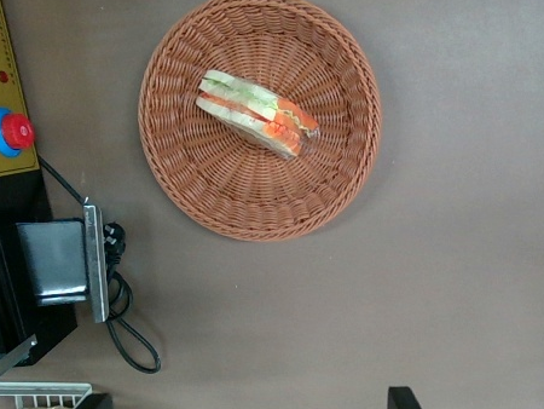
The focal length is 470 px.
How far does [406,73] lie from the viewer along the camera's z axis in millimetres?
602

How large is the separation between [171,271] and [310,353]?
0.776 ft

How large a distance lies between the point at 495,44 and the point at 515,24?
3.3cm

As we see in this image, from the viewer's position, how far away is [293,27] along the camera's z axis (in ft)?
1.894

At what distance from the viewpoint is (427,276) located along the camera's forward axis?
2.124ft

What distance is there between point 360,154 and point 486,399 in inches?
16.98

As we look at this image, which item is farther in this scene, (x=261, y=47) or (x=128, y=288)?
(x=128, y=288)

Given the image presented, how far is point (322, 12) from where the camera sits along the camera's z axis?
547mm

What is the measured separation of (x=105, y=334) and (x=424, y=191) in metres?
0.509

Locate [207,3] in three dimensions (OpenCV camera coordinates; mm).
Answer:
(-73, -231, 563)

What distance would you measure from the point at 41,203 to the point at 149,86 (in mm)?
224

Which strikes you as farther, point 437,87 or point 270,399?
point 270,399

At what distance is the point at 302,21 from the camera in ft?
1.847

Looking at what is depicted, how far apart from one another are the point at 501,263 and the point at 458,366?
6.67 inches

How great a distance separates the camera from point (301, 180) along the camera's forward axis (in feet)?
2.059

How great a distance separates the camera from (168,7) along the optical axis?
24.34 inches

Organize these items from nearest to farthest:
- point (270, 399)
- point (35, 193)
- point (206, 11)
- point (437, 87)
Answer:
point (206, 11) → point (437, 87) → point (35, 193) → point (270, 399)

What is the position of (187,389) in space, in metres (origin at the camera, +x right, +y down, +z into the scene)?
(-0.128, 0.283, 0.717)

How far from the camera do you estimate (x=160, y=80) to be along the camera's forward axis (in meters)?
0.593

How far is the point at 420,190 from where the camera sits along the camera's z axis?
627 millimetres

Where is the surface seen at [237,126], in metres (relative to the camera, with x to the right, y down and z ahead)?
(-0.038, -0.089, 0.556)

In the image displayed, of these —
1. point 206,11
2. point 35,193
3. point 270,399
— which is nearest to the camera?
point 206,11

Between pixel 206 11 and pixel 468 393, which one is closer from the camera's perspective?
pixel 206 11
